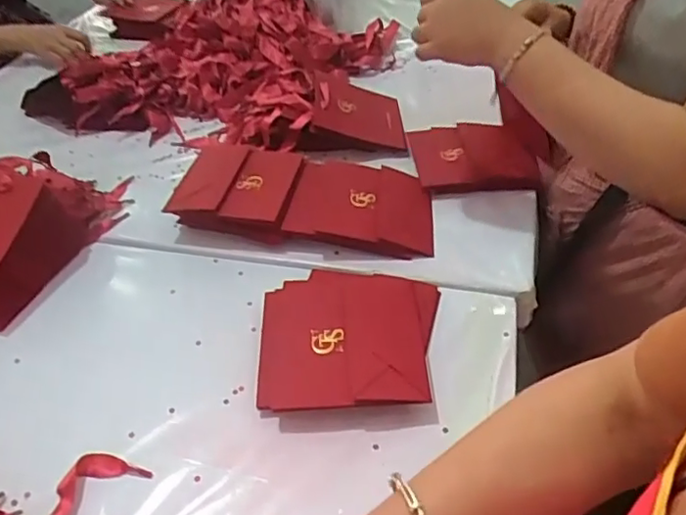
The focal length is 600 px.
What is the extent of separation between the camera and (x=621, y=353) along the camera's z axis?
0.335 meters

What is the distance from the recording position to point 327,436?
0.526 meters

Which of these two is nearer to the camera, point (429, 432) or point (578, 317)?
point (429, 432)

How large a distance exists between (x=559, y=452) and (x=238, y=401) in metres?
0.322

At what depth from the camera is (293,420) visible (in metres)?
0.529

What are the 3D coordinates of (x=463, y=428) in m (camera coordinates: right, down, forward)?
(0.105, 0.149, 0.527)

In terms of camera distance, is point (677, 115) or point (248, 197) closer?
point (677, 115)

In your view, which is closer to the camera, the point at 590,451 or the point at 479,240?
the point at 590,451

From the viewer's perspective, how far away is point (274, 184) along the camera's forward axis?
2.393 feet

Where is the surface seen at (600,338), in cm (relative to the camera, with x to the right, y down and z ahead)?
(31.5, 9.9, 74.9)

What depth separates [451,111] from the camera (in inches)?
36.97

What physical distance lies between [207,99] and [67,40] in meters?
0.391

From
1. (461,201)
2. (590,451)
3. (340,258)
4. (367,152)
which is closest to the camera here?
(590,451)

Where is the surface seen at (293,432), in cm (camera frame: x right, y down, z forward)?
(-4.4, 15.4, 52.7)

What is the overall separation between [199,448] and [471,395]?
0.249 meters

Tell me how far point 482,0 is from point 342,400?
0.404 m

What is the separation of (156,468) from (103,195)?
1.427ft

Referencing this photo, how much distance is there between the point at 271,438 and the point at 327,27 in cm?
76.7

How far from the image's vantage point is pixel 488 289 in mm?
658

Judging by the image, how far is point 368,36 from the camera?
1.092 meters

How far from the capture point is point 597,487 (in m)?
0.315

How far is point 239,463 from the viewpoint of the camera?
0.507m

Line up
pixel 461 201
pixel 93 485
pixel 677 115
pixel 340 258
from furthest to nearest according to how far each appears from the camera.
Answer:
pixel 461 201 > pixel 340 258 > pixel 677 115 > pixel 93 485
